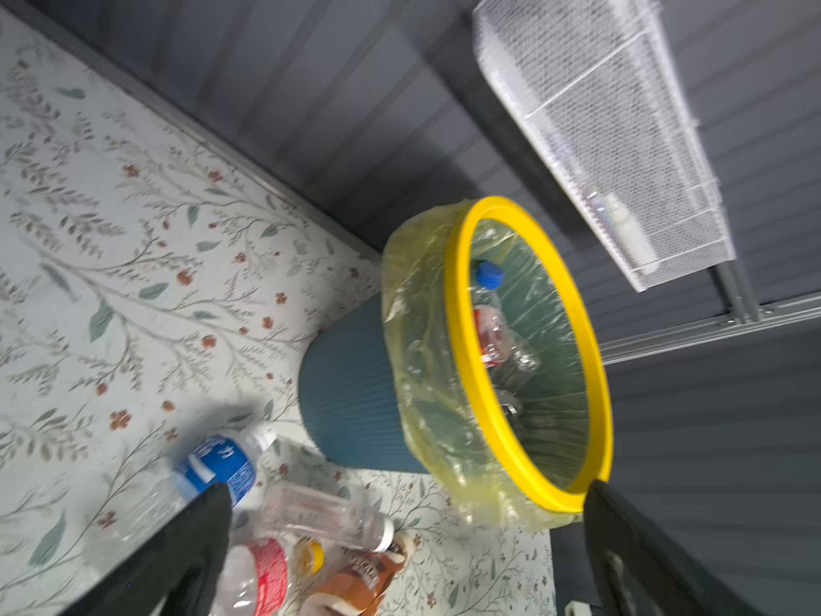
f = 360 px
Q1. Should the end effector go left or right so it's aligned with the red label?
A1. My answer: left.

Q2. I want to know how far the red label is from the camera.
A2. The red label sits about 0.340m away.

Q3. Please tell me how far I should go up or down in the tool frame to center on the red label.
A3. You need 0.272m down.

